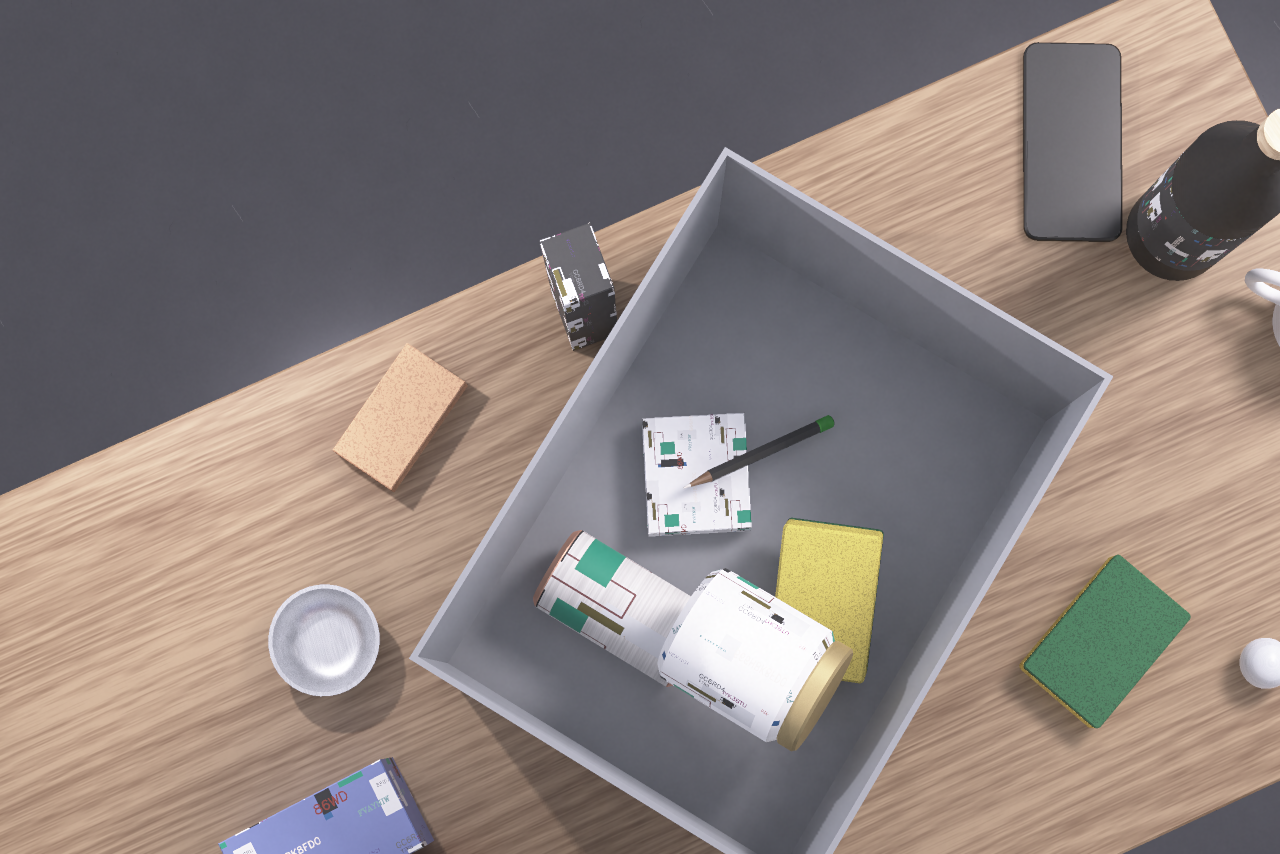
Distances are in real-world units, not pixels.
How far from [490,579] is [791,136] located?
103.5 cm

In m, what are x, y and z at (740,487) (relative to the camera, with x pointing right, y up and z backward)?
(0.075, -0.045, -1.643)

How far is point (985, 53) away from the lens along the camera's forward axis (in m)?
2.507

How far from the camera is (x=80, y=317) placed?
2.473 m

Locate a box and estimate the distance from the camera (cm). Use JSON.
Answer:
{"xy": [343, 819], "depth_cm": 156.6}

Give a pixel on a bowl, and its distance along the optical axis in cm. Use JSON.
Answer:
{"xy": [323, 640], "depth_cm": 165.7}

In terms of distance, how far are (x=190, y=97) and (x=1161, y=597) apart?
1344 mm

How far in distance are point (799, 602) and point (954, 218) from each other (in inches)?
12.91

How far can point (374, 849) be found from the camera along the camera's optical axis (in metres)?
1.563

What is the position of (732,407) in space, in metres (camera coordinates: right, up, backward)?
(0.070, 0.015, -1.679)

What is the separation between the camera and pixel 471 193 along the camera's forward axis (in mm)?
2489

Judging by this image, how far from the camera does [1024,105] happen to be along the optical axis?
5.591 ft

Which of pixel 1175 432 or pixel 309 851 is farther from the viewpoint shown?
pixel 1175 432

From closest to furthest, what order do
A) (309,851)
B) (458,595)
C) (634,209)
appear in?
(458,595)
(309,851)
(634,209)

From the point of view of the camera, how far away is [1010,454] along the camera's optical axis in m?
1.674

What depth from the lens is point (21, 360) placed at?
2.467 meters

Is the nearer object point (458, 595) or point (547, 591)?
point (458, 595)

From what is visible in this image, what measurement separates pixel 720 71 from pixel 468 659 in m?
1.051

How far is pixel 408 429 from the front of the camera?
1.659 m
